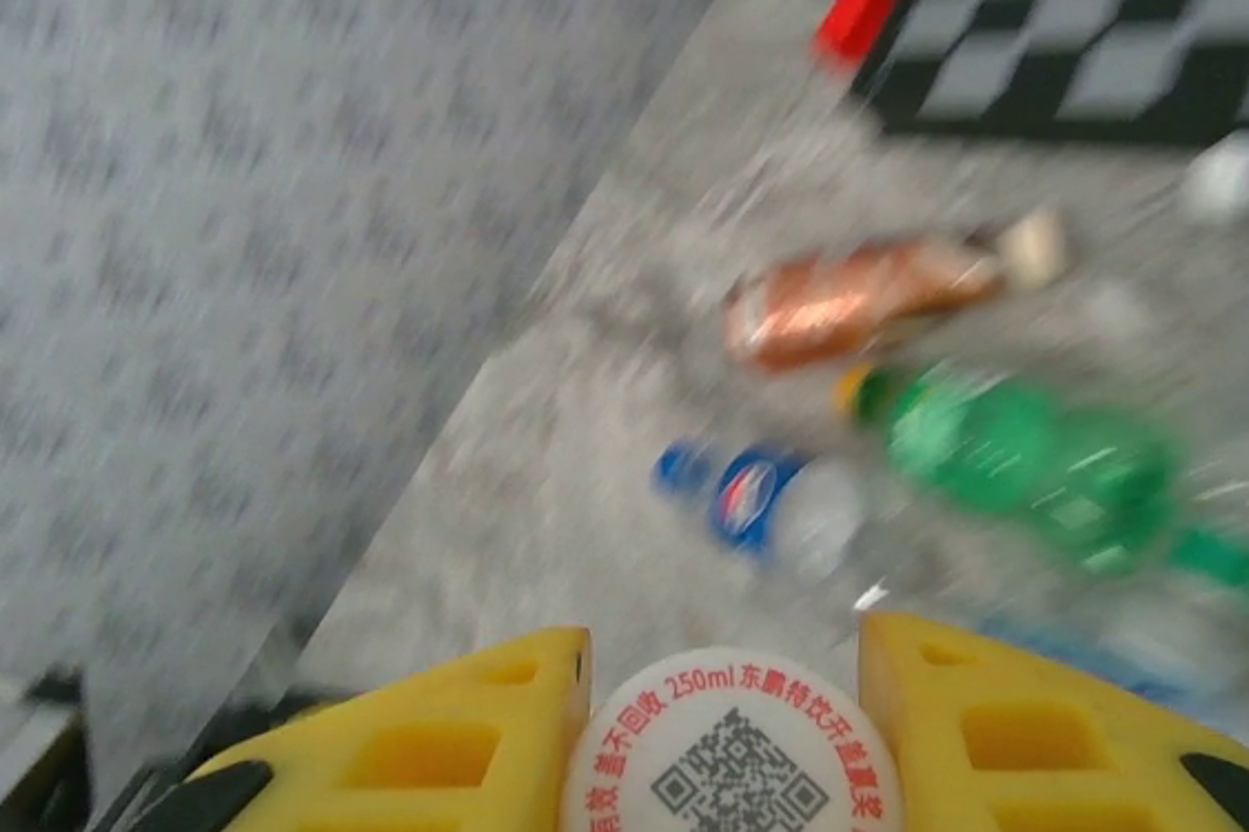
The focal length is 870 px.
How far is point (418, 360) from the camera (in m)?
0.713
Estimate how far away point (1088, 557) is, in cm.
31.7
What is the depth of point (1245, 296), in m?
0.361
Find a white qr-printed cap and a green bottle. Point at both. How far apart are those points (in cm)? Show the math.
White qr-printed cap: at (726, 757), depth ≈ 7.2 cm
Green bottle: at (1077, 469), depth ≈ 31.0 cm
Gap across the image ≈ 13.0 cm
Depth gap = 31.0 - 7.2 = 23.8 cm
Total distance = √(gap across the image² + depth gap²) = √(13.0² + 23.8²) = 27.1 cm
